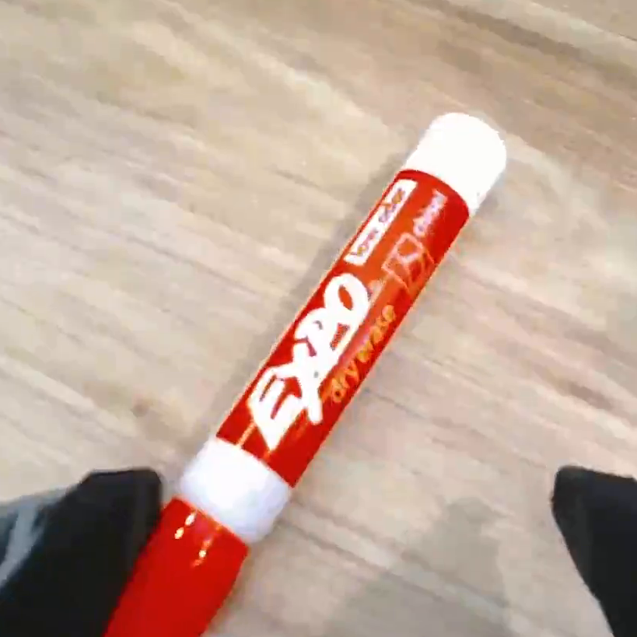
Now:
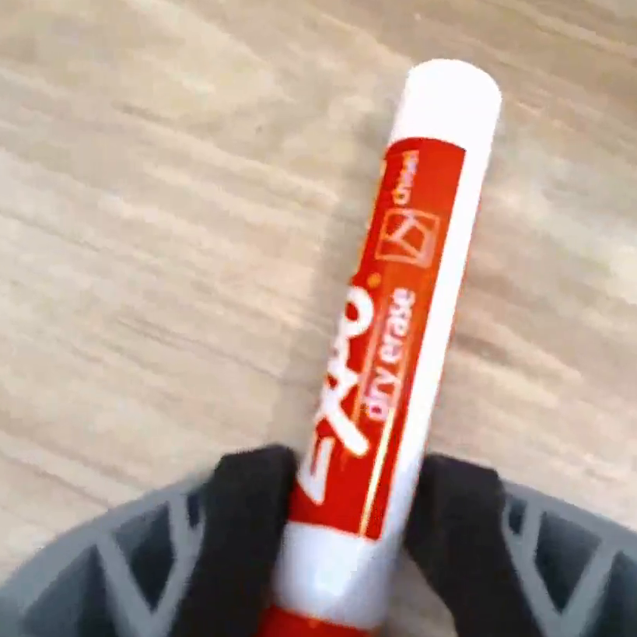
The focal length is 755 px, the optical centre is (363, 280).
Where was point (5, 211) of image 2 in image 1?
[175, 257]
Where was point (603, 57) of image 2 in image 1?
out of view
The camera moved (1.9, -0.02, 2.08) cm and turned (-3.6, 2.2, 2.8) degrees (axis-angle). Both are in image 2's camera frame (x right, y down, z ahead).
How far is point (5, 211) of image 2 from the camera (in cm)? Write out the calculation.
Same point in image 1: (175, 257)
Lens distortion: too large to triangulate
Depth by eye ≈ 13.2 cm
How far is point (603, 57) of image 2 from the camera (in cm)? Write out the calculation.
Same point in image 1: out of view, so can't triangulate
Depth by eye ≈ 15.8 cm
